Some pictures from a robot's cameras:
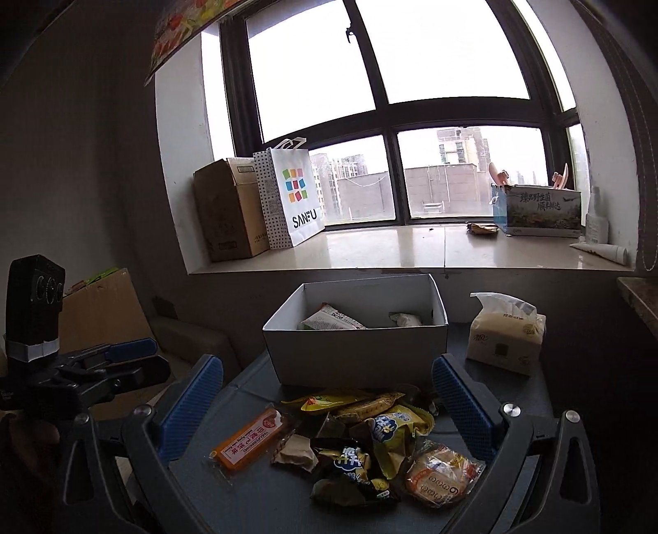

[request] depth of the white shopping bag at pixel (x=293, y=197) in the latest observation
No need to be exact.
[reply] Looks like 99 centimetres.
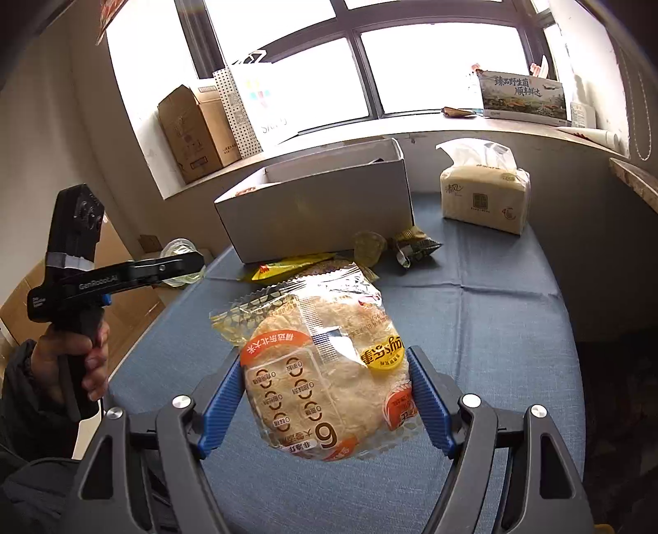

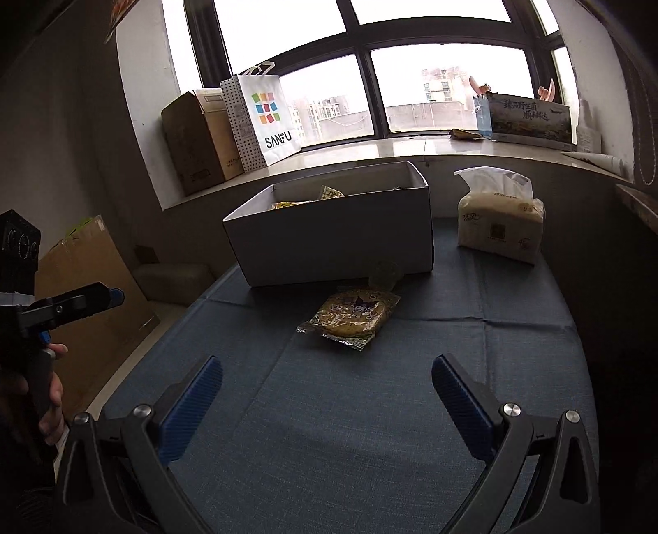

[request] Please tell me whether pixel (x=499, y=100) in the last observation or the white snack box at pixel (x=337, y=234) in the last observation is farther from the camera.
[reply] I'd go with pixel (x=499, y=100) in the last observation.
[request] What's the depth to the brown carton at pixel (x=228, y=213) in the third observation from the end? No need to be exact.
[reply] Maybe 89 centimetres.
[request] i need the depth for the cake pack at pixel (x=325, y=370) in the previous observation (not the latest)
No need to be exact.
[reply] 10 centimetres from the camera.
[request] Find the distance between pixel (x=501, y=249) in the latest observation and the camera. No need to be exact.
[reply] Maybe 31 centimetres.
